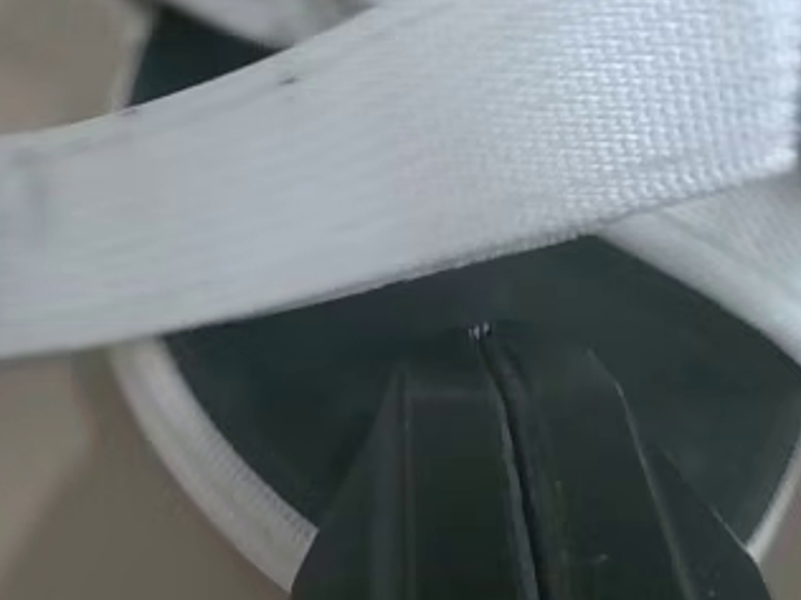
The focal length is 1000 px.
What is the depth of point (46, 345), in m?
0.101
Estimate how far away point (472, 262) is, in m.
0.097
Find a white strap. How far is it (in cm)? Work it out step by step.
Position in the image: (607, 72)
Edges: (357, 18), (434, 270)
Size in the image = sqrt((434 - 357)^2 + (270 - 18)^2) = 264 px
Real size ≈ 2.5 cm
Distance from the camera = focal length * real size / size in the image = 1000 * 2.5 / 264 = 9.5 cm
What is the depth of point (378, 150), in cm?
9.5
